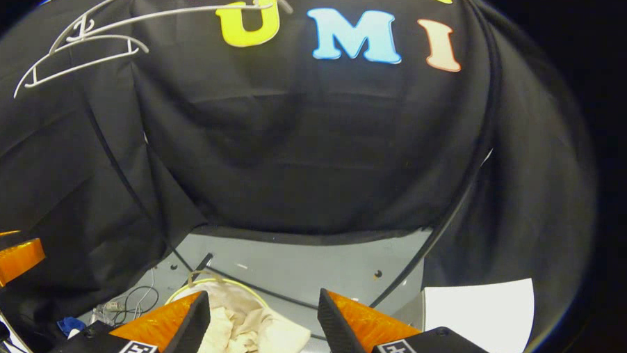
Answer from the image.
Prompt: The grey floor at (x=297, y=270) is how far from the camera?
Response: 1244 mm.

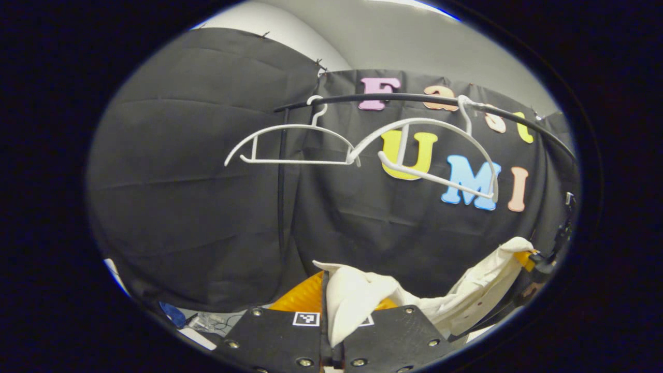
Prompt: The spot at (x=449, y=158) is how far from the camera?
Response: 765 mm.

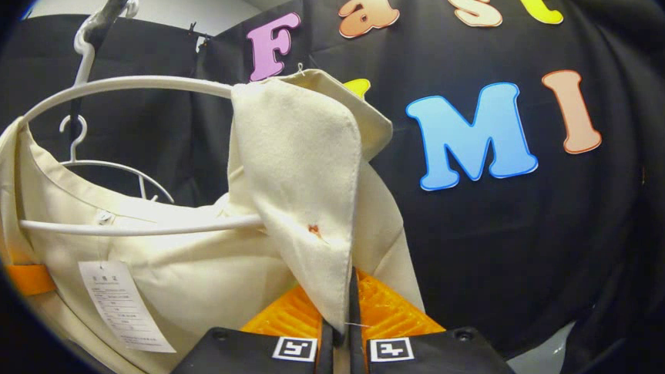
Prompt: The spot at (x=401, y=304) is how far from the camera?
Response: 96 mm.

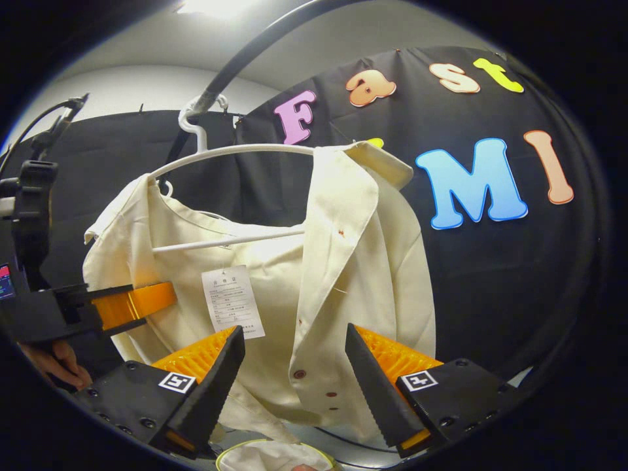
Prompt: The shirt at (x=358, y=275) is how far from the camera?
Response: 160 mm.

